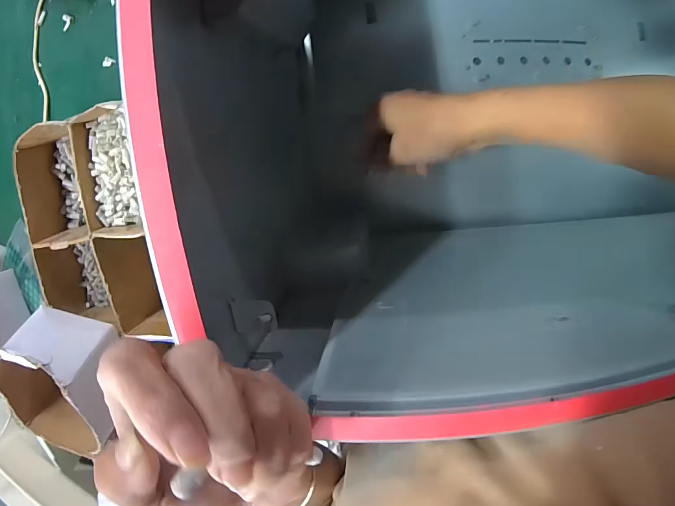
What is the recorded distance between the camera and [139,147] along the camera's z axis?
137 millimetres

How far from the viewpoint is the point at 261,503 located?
5.79 inches

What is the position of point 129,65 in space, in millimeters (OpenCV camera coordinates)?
(-80, -71, 126)

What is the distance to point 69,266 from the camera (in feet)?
1.48

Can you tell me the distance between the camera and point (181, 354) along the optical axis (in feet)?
0.36

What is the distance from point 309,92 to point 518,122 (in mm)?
263

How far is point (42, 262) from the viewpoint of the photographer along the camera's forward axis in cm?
41.8

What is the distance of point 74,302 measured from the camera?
0.47 m

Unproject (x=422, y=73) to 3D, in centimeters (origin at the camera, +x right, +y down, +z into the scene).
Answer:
(9.1, -18.9, 38.8)

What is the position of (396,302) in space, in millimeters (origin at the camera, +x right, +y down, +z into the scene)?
(41, 35, 281)

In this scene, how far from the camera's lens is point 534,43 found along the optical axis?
1.163 ft

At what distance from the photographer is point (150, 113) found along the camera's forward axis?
0.13 metres

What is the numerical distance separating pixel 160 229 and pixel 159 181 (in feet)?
0.06

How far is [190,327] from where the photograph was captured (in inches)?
6.35
